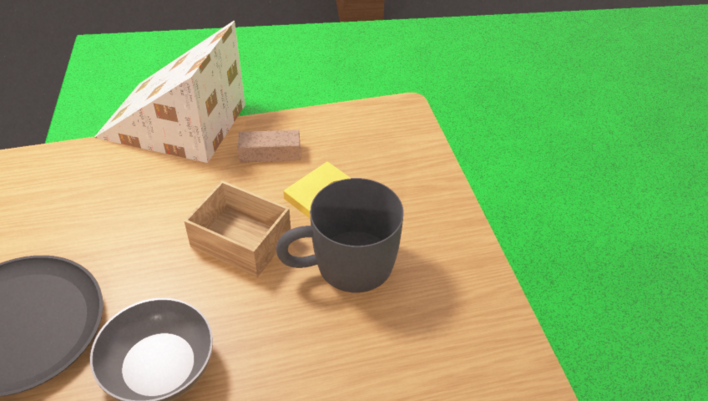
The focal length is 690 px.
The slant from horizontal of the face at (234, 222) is 0 degrees.
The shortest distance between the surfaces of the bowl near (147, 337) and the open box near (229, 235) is 66 mm.
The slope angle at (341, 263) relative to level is 88 degrees.
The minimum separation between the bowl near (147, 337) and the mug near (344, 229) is 79 mm.
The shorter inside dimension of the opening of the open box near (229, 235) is 53 mm.
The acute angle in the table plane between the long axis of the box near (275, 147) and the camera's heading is 85 degrees.
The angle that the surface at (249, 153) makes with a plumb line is 0 degrees.
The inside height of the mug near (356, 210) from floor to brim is 65 mm.
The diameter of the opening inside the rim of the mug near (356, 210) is 76 mm.
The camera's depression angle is 46 degrees.
